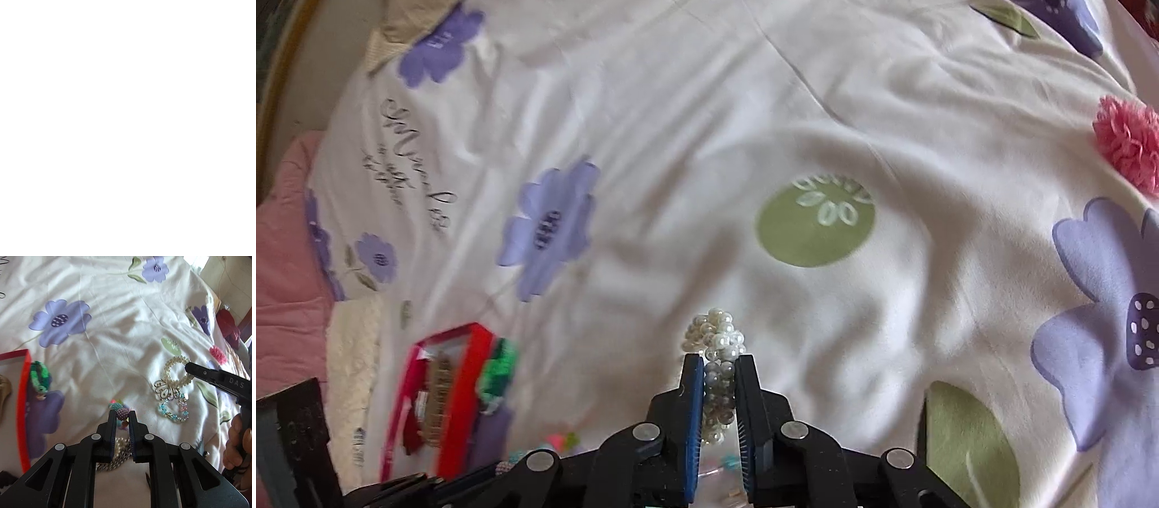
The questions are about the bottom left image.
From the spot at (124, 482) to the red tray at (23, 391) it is 19 centimetres.
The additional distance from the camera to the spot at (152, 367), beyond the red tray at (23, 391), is 11 centimetres.
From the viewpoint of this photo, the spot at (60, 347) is 21 centimetres away.
